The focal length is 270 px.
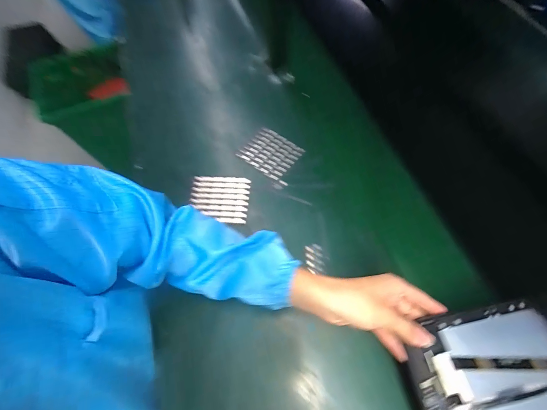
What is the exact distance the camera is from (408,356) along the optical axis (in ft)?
1.044

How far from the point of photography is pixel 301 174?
0.506 metres

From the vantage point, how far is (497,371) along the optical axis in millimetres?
303

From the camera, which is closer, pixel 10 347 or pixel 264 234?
pixel 10 347

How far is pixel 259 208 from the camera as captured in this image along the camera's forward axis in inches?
19.15

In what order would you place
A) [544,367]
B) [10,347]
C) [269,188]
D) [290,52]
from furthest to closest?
1. [290,52]
2. [269,188]
3. [544,367]
4. [10,347]

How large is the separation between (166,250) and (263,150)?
0.289m

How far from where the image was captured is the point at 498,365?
0.307m

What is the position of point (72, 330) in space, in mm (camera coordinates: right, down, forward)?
(-181, 113, 240)

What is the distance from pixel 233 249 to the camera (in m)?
0.330

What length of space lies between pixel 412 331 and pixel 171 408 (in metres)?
0.376

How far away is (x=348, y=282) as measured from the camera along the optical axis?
12.47 inches

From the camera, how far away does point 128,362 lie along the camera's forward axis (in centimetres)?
30.8

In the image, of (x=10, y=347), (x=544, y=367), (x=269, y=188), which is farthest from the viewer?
(x=269, y=188)

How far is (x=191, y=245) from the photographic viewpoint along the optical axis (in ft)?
1.080

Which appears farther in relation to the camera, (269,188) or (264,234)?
(269,188)

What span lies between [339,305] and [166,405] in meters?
0.329

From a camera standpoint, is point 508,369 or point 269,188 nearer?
point 508,369

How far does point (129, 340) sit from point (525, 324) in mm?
477

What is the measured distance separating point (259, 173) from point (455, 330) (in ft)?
1.253

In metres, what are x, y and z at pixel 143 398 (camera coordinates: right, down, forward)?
(-0.159, 0.237, 0.326)

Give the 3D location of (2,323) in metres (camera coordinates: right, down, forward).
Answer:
(-0.189, 0.082, 0.186)

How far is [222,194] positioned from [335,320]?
0.973 feet
